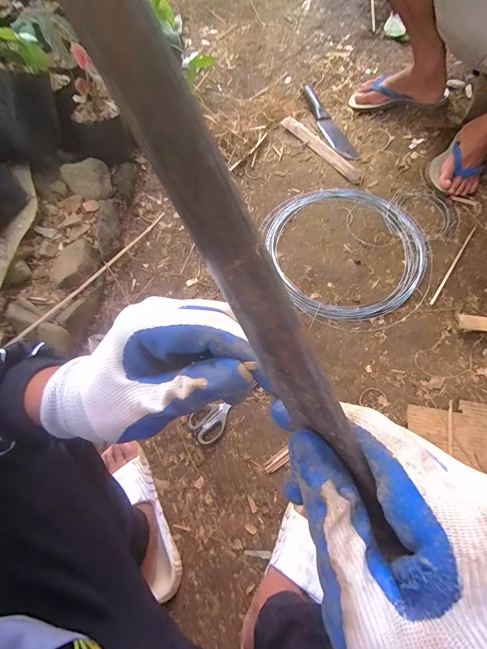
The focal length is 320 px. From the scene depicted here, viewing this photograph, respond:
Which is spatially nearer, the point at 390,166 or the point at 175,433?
the point at 175,433

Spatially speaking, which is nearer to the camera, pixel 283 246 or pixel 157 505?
pixel 157 505

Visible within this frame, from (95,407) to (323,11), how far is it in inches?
57.26

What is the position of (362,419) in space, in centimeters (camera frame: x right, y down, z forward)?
(4.8, 3.8, 12.8)

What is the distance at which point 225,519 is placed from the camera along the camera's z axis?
60.9 cm

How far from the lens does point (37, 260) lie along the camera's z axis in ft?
2.43

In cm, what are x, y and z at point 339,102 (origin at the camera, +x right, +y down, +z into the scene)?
(29.0, -67.2, 96.5)

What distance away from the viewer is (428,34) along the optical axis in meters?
0.76

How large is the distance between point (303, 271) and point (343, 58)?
0.78m

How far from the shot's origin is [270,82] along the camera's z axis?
1.04m

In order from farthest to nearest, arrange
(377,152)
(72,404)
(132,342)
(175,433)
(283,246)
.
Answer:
(377,152) > (283,246) > (175,433) > (72,404) > (132,342)

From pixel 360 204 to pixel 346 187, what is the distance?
0.217 feet

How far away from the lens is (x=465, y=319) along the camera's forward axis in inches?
26.53

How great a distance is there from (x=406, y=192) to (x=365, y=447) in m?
0.87

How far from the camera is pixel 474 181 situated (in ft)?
2.52

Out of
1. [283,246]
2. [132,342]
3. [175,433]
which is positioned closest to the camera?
[132,342]

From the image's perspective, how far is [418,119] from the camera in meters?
0.88

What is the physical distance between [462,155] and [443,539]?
3.029 ft

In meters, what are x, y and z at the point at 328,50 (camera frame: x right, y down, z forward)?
(0.273, -0.885, 1.032)

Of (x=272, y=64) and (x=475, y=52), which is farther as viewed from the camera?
(x=272, y=64)

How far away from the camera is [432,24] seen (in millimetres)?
740

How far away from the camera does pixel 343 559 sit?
4.50 inches

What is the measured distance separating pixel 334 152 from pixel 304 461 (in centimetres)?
92.8
